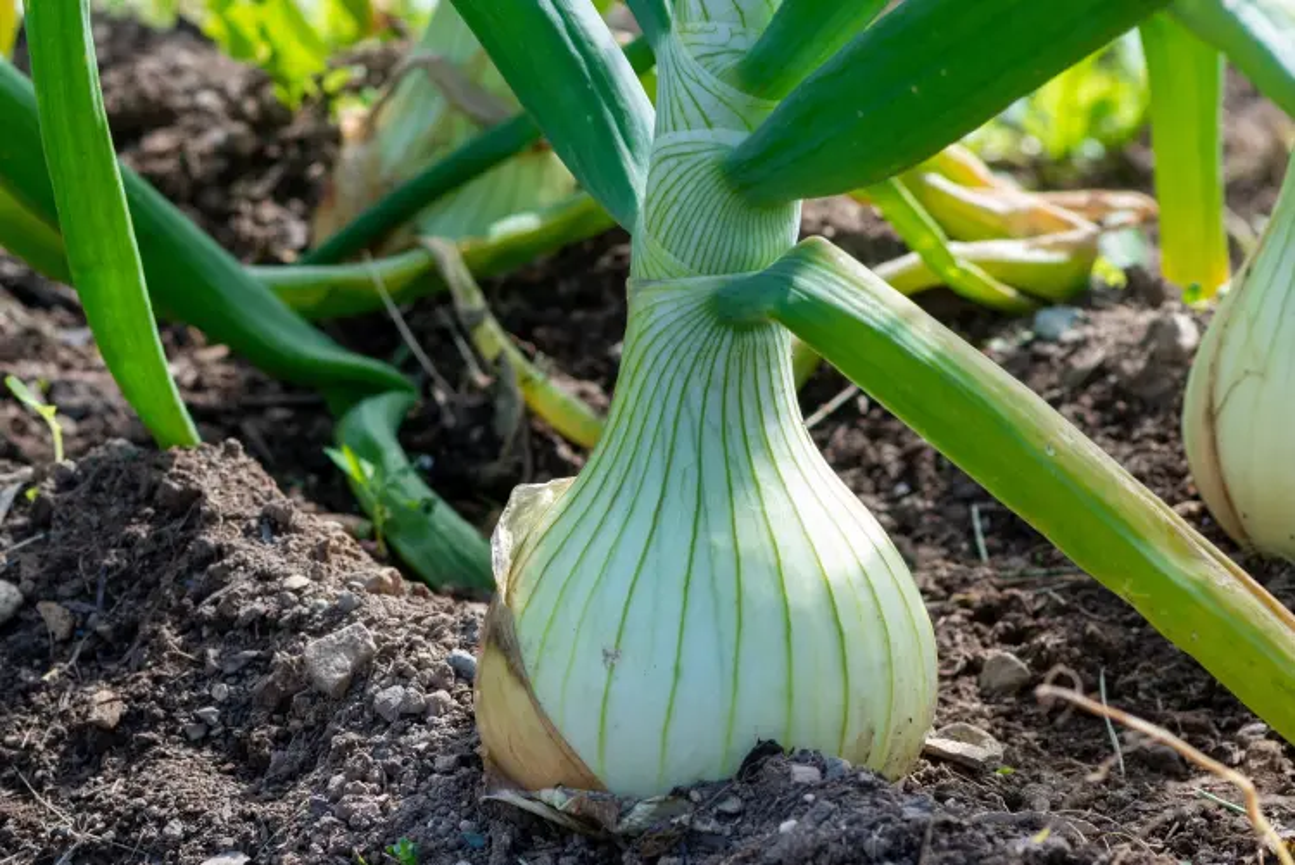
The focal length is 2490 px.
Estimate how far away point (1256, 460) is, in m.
0.61
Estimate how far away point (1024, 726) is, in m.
0.59
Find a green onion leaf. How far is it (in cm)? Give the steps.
Position in the image: (1187, 154)
Edge pixels: (1173, 19), (1200, 299)
Size in the image = sqrt((1200 - 1173)**2 + (299 - 19)**2) = 281 px
Actual size ~ 8.0 cm
Distance from the camera = focal length * actual size / size in the image = 2490 * 8.0 / 281 = 70.9 cm
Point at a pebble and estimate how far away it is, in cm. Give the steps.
Position in the image: (966, 748)
Edge pixels: (926, 739), (1002, 755)
Size in the image = sqrt((1002 - 926)**2 + (755 - 739)**2) = 78 px
Actual size ~ 1.8 cm
Distance from the camera = focal length * actual size / size in the image = 2490 * 1.8 / 78 = 57.5 cm
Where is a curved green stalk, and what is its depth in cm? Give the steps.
Position in the image: (446, 176)
Edge pixels: (304, 263), (650, 49)
Size in the image = sqrt((650 - 304)**2 + (263 - 49)**2) = 407 px
Actual size ~ 12.3 cm
Distance from the camera = focal length * actual size / size in the image = 2490 * 12.3 / 407 = 75.3 cm
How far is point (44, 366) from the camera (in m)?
0.75
